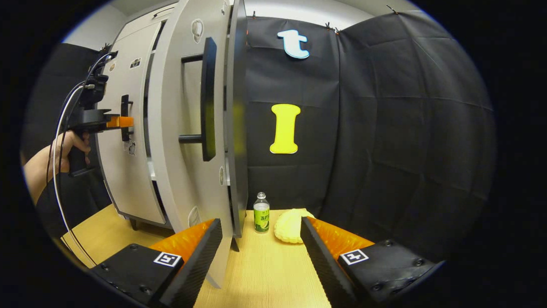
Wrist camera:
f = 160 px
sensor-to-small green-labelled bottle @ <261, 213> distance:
0.538 meters.
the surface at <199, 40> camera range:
0.145 meters.
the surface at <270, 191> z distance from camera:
0.861 meters.
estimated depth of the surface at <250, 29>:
0.641 meters.
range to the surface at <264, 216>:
0.543 meters.
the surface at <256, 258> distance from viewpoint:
0.443 meters.
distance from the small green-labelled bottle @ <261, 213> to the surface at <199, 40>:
0.574 meters.
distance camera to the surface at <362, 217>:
0.754 meters.
